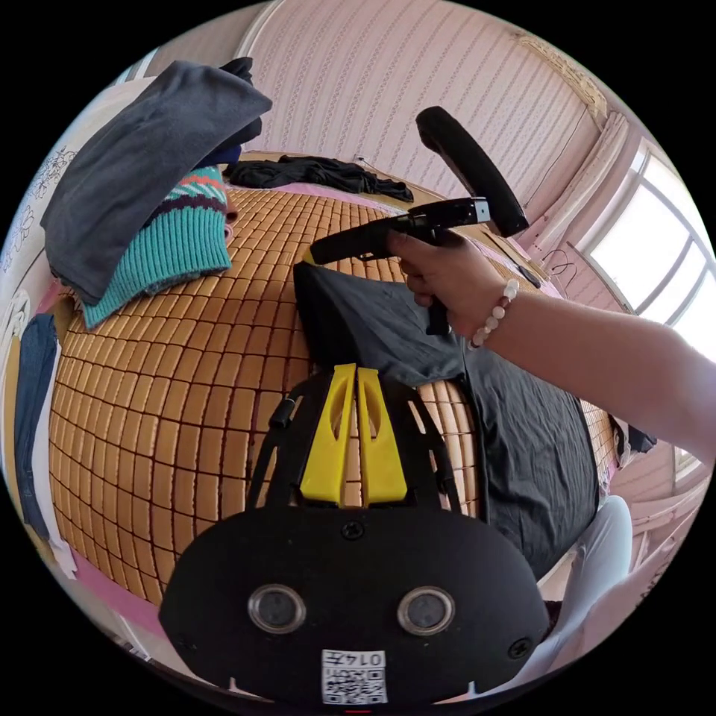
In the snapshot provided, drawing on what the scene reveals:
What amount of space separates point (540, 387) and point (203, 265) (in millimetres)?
667

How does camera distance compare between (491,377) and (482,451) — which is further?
(491,377)

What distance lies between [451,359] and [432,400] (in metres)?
0.080

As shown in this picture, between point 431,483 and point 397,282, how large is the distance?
0.351 m

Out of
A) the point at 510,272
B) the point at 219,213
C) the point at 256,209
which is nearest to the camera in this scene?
the point at 219,213

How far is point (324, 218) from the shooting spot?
44.4 centimetres

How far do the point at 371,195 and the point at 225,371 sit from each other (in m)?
0.868

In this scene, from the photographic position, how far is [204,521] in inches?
4.70

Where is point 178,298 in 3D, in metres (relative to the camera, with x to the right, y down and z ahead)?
(-0.254, -0.093, 0.221)

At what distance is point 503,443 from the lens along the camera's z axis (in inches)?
9.53

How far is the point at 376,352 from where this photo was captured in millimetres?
254

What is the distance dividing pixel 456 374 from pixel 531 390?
0.755ft

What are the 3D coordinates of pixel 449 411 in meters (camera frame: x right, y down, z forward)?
(0.115, 0.059, 0.252)

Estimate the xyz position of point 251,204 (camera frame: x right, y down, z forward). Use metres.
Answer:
(-0.278, -0.414, 0.405)

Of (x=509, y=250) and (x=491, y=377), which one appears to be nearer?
(x=491, y=377)

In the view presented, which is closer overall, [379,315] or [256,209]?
[379,315]

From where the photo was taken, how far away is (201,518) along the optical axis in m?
0.120

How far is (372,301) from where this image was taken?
0.298 metres

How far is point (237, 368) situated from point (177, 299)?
157 mm

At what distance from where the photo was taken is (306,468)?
0.067 m

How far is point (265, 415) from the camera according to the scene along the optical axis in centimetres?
18.6

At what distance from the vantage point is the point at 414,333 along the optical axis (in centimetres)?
29.5

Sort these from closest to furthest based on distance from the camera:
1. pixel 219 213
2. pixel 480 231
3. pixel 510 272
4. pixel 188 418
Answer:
pixel 188 418 → pixel 219 213 → pixel 510 272 → pixel 480 231
